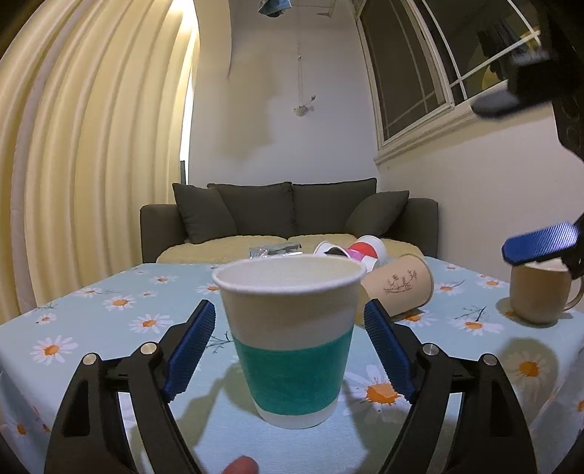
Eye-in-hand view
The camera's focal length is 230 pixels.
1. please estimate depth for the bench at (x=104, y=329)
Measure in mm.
180
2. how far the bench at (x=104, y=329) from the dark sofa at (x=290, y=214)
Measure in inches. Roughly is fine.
48
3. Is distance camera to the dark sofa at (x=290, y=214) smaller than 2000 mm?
Yes.
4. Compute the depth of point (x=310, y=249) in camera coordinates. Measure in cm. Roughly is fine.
92
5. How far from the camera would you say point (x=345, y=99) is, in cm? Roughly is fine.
145
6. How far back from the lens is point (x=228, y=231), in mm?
1191
